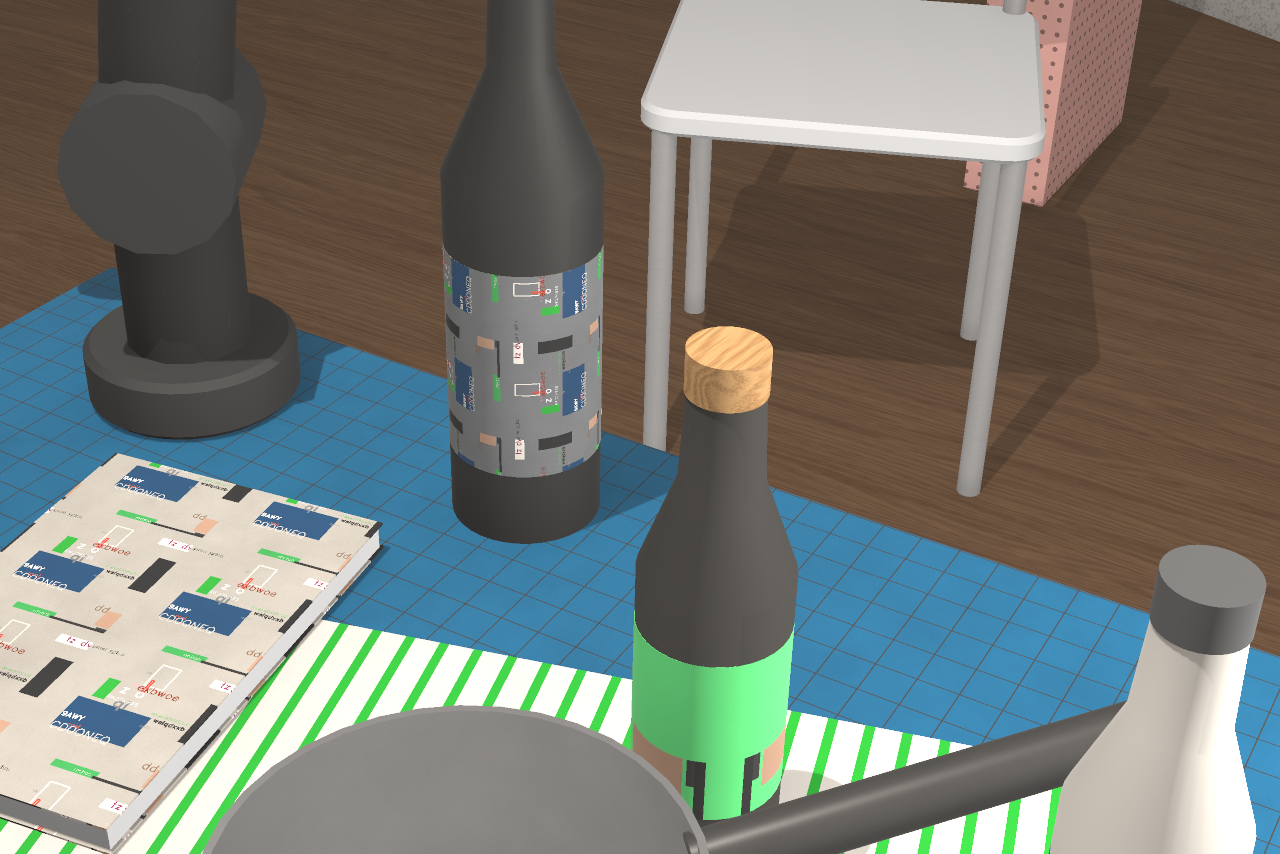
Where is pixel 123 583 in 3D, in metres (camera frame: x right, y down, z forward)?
(-0.240, 0.073, 0.880)

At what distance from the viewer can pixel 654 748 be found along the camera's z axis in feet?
2.345

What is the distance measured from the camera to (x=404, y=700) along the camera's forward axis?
32.97 inches

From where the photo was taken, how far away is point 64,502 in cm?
93.4

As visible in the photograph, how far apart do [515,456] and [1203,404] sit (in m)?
1.717

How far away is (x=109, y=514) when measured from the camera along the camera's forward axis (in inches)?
36.47

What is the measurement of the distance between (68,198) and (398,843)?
40.5 cm

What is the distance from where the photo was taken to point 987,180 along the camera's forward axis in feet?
8.008

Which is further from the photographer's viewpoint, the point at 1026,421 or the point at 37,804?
the point at 1026,421

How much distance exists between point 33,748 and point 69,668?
52 mm

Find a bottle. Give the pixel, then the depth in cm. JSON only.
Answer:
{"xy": [717, 594], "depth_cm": 66.8}

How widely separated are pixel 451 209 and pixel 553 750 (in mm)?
281

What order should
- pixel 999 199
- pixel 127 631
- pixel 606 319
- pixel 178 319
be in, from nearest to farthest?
1. pixel 127 631
2. pixel 178 319
3. pixel 999 199
4. pixel 606 319

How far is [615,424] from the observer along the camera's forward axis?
2366 mm

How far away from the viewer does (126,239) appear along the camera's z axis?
3.141 feet

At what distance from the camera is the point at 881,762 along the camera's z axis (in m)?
0.811

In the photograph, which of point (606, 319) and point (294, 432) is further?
point (606, 319)

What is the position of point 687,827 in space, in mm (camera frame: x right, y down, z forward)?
(16, 137, 646)
